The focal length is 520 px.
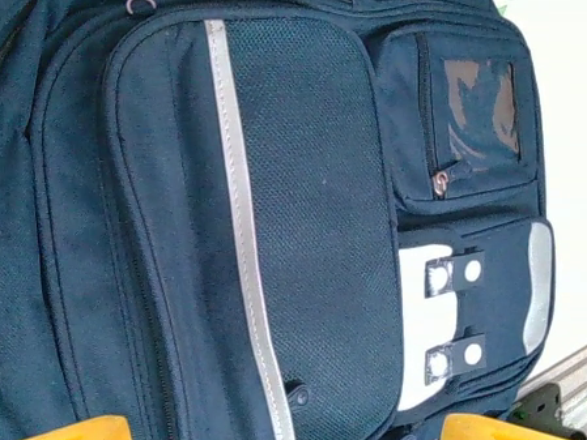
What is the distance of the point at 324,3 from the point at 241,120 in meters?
0.100

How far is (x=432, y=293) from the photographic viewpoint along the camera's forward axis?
0.332 metres

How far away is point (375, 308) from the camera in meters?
0.293

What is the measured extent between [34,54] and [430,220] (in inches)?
9.74

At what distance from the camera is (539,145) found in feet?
1.397

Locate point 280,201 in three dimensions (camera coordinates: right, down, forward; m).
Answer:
(-0.007, -0.009, 0.253)

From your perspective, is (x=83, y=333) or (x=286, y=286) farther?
(x=286, y=286)

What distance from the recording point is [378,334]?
29.4cm

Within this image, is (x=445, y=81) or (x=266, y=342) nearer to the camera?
(x=266, y=342)

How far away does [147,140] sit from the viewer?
8.33 inches

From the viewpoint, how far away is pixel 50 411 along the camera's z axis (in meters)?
0.184

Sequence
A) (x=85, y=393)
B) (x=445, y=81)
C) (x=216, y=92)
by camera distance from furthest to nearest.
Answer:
1. (x=445, y=81)
2. (x=216, y=92)
3. (x=85, y=393)

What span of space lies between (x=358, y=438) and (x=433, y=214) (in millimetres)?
150

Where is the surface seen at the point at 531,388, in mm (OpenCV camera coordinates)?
(256, 182, 549)

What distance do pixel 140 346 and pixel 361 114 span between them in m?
0.172

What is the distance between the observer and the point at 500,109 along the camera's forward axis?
0.387 metres

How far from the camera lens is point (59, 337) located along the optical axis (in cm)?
19.2

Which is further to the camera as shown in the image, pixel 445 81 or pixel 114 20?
pixel 445 81

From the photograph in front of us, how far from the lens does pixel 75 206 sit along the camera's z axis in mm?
201

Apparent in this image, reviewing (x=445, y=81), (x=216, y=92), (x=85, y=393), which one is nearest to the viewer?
(x=85, y=393)

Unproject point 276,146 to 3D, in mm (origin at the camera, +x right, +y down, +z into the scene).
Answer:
(-8, -35, 252)

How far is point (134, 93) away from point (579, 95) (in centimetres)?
58.3

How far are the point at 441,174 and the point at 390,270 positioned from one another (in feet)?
0.272
